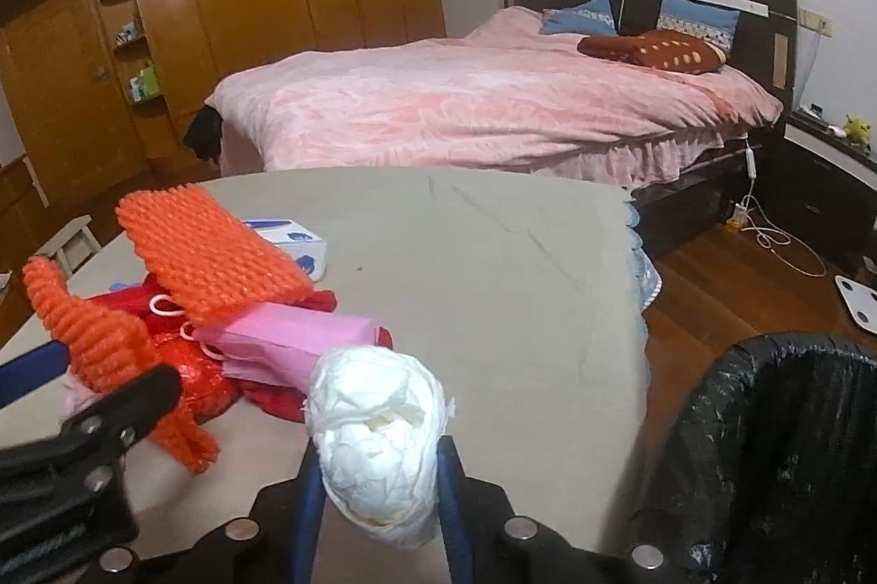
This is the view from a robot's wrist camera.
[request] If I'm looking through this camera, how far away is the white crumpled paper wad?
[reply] Roughly 0.10 metres.
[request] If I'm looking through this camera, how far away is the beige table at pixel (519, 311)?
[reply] Roughly 0.24 metres.
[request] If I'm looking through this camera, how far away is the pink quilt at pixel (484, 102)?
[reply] Roughly 0.65 metres.
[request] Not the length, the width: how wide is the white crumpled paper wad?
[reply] Roughly 0.03 metres.
